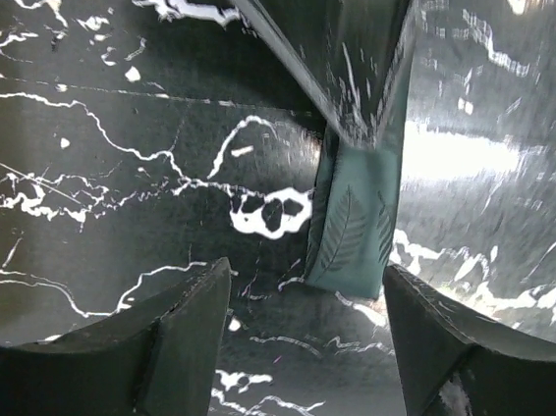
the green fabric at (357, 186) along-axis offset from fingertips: 41 mm
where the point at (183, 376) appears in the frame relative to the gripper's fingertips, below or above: below
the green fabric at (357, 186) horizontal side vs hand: right
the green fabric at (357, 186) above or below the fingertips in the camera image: above
